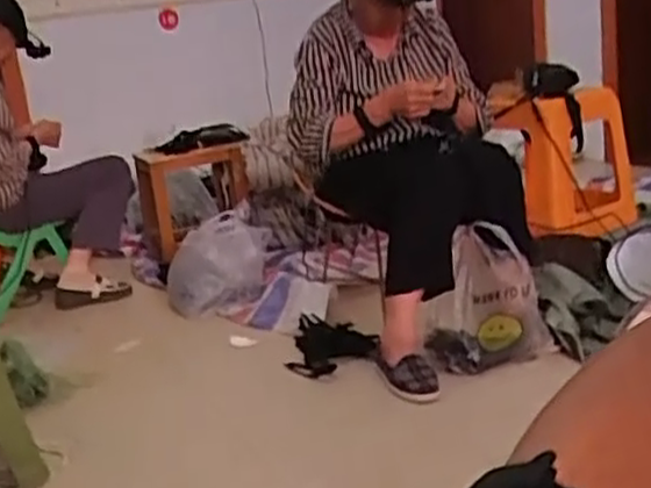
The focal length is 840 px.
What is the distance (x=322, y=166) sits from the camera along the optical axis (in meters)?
2.008

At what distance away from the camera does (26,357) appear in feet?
6.374

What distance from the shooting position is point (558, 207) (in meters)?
2.150

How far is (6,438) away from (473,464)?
85.5cm

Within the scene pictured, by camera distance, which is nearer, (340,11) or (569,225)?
(340,11)

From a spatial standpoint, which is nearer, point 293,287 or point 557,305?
point 557,305

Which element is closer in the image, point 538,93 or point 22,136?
point 538,93

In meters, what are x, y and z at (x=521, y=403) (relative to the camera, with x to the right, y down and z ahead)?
(0.372, 0.304, 1.617)

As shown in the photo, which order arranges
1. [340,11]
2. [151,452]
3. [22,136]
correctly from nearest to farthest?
1. [151,452]
2. [340,11]
3. [22,136]

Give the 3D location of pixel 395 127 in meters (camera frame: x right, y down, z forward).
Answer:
(0.152, -0.252, 1.823)

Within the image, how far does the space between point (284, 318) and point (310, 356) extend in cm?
17.5

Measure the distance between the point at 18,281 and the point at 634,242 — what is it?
1.892m

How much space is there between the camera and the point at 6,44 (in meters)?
2.316

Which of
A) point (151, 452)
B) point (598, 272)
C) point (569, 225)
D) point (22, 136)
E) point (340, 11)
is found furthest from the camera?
point (22, 136)

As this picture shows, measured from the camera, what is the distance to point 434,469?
1483mm

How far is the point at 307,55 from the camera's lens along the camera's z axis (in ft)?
5.837

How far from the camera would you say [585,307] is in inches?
73.63

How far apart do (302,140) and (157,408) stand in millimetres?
676

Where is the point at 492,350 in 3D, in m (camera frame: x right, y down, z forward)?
(0.336, 0.214, 1.710)

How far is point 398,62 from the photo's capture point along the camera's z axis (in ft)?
6.255

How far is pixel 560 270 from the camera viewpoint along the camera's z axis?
1.920 meters

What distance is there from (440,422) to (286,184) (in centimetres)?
138.0

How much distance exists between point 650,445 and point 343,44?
1.566 metres
